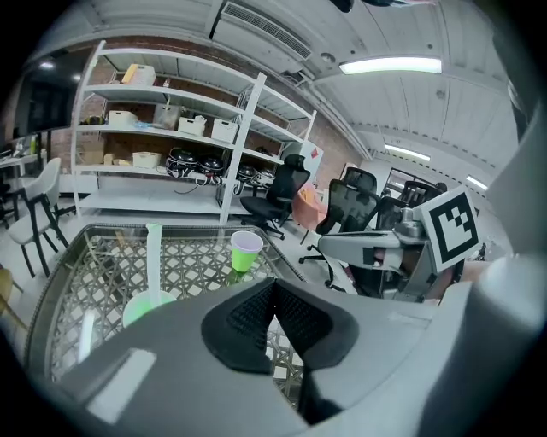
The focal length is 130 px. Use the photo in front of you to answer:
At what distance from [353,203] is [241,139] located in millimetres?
1377

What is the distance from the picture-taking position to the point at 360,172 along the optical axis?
0.91m

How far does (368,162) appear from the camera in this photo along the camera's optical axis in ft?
13.41

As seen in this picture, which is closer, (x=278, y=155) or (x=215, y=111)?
(x=215, y=111)

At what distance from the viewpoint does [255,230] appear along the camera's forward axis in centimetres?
50.3

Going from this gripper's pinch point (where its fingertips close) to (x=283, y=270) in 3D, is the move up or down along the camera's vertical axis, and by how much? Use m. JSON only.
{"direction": "down", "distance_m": 0.106}

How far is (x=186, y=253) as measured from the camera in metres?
0.30

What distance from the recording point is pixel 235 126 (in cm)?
121.5

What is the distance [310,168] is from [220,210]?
5.563 ft

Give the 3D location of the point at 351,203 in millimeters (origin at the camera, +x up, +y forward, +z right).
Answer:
(108, 1015, 693)

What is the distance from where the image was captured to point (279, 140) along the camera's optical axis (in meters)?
2.24

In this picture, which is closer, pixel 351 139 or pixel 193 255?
pixel 193 255

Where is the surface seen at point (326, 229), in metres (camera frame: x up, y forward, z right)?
(-0.135, 1.254, 0.562)

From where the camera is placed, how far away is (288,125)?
86.04 inches

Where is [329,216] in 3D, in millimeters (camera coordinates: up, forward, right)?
(-4, 1277, 600)

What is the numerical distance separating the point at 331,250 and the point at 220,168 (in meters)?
1.64

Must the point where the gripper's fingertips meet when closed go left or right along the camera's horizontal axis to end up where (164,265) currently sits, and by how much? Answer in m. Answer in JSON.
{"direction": "left", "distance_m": 0.258}

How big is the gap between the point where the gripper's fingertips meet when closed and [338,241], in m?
0.09

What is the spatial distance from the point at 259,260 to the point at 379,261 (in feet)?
1.02

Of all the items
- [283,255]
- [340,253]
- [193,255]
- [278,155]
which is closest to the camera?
[340,253]

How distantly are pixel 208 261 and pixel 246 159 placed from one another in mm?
2139

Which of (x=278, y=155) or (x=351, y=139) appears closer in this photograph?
(x=278, y=155)

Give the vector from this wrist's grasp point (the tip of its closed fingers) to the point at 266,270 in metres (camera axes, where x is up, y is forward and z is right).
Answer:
(-0.098, 0.234, -0.023)

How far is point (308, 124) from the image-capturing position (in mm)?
2411

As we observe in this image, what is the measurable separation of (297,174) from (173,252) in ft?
5.09

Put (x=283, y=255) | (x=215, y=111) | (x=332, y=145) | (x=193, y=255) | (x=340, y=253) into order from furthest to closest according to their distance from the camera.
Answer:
(x=332, y=145), (x=215, y=111), (x=283, y=255), (x=193, y=255), (x=340, y=253)

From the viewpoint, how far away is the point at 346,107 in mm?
2244
